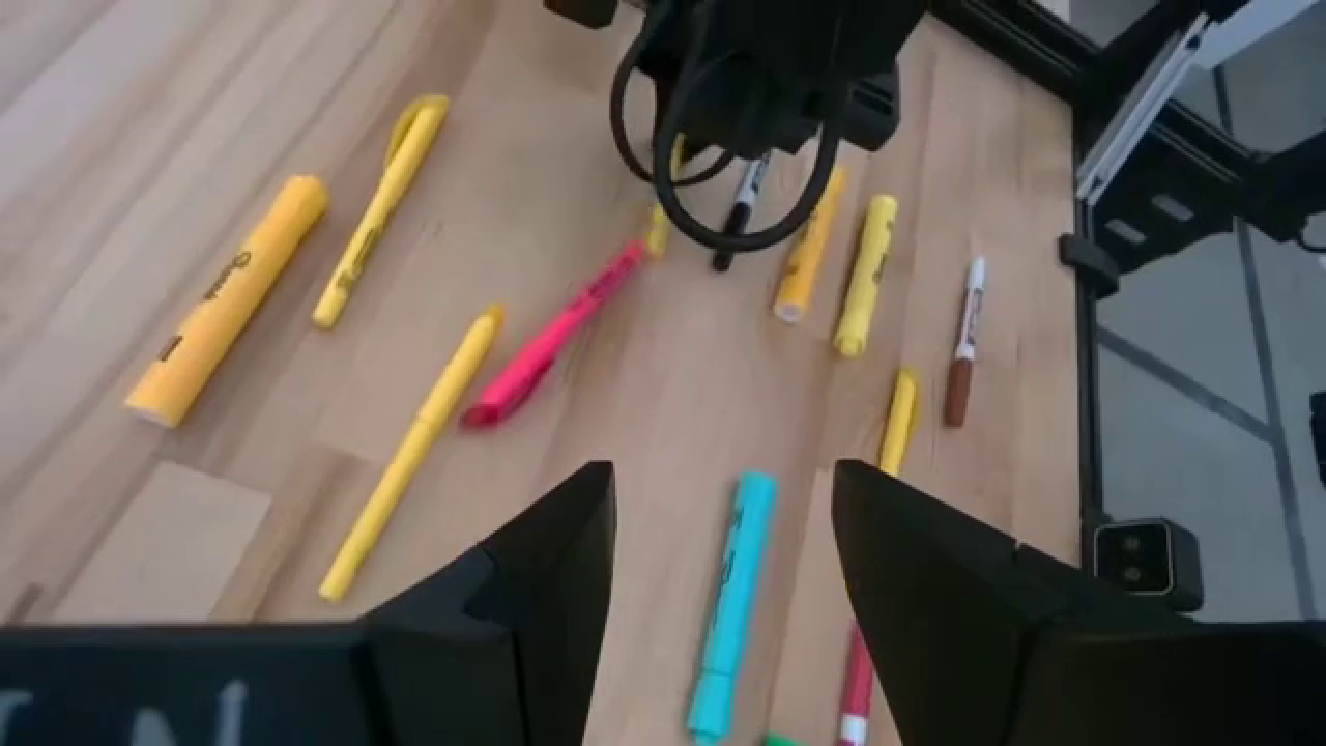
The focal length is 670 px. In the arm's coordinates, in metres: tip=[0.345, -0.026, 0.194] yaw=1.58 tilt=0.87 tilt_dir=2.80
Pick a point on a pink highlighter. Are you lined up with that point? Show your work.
Pink highlighter: pixel (504, 394)
Spot straight below the gripper: (509, 621)
Offset right in the image ≈ -0.014 m
Offset up in the image ≈ 0.094 m
Image right, in the arm's axes = (cos(yaw), sin(yaw)) = (cos(1.58), sin(1.58)) = (-0.009, 1.000)
Image up, in the arm's axes = (-sin(yaw), cos(yaw)) = (-1.000, -0.009)
Move = offset right * image right + offset up * image up = -0.014 * (-0.009, 1.000) + 0.094 * (-1.000, -0.009) = (-0.094, -0.015) m
Goal = tip + move = (0.345, -0.026) + (-0.094, -0.015) = (0.251, -0.041) m
Length of the move = sqrt((-0.094)^2 + (-0.015)^2) = 0.095 m
Lined up (within 0.02 m)? 0.095 >= 0.02, so no
